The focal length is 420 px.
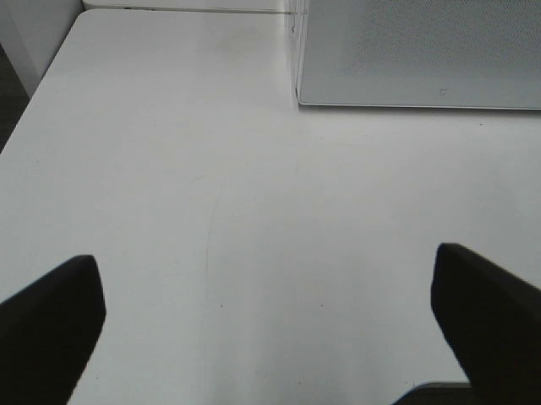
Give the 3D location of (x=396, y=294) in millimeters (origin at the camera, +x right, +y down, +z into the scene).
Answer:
(114, 99, 378)

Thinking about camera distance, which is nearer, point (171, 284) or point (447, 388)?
point (447, 388)

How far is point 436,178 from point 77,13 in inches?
23.46

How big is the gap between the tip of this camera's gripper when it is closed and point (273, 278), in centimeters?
27.1

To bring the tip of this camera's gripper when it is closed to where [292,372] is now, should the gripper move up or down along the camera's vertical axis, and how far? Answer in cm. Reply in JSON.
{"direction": "down", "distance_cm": 11.8}

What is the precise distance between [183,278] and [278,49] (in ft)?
1.271

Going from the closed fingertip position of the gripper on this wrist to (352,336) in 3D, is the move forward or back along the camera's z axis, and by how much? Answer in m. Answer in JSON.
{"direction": "forward", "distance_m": 0.232}

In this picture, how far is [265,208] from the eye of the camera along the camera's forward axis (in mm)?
437

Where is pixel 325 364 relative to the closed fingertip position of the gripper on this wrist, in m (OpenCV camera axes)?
(0.045, 0.114, 0.217)

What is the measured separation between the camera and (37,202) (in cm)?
43.8

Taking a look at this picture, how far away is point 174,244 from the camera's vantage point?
408mm

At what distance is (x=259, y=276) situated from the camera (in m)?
0.387

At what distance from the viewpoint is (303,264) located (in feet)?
1.298

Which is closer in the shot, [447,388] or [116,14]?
[447,388]

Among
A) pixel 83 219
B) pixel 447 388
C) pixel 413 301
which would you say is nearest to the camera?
pixel 447 388

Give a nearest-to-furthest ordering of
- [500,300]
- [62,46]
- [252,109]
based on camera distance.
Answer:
[500,300], [252,109], [62,46]

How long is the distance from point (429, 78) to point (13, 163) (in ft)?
1.599

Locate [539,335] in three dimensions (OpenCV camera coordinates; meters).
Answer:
(0.051, 0.029, 0.080)

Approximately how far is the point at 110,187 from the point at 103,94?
166 mm

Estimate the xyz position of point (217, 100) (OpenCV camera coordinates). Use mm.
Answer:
(-67, -109, 547)

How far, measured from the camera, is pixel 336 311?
0.367m

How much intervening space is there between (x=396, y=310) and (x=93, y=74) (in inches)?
19.22

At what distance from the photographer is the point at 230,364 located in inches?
13.24

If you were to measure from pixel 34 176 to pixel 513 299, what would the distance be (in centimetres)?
48.4

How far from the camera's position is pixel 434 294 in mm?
122

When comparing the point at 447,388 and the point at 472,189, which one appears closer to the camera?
the point at 447,388

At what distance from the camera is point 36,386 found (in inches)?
3.52
